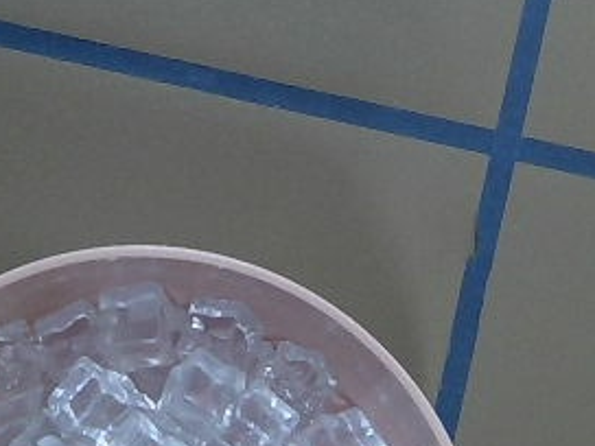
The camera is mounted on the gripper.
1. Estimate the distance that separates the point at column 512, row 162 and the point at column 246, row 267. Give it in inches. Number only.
6.1
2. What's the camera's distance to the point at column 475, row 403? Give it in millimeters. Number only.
409
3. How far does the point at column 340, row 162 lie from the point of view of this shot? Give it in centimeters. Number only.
40.1
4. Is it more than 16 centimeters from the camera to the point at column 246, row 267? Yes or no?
yes
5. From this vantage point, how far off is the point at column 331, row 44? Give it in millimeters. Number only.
401
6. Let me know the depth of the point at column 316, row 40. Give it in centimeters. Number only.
40.0
